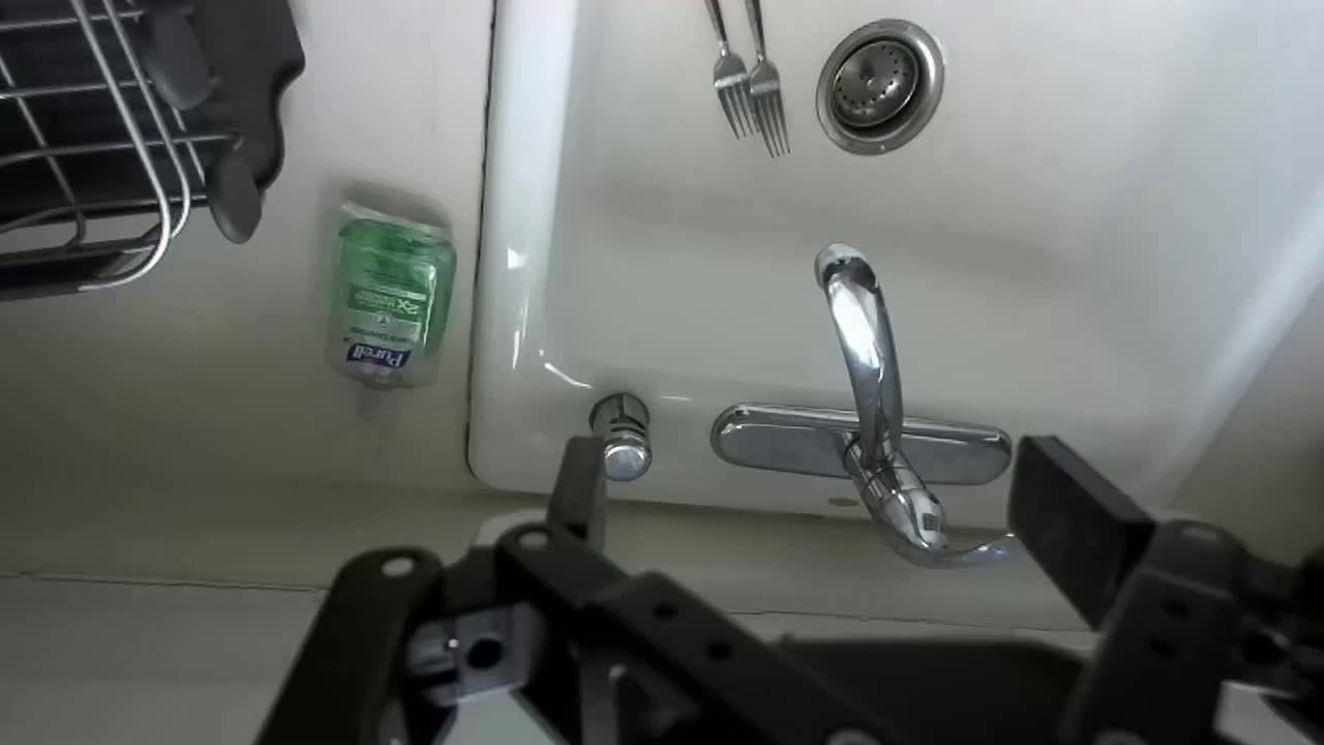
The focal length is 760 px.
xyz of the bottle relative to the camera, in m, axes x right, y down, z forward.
(-0.165, -0.076, 0.465)
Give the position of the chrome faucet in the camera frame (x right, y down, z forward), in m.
(0.164, 0.090, 0.527)
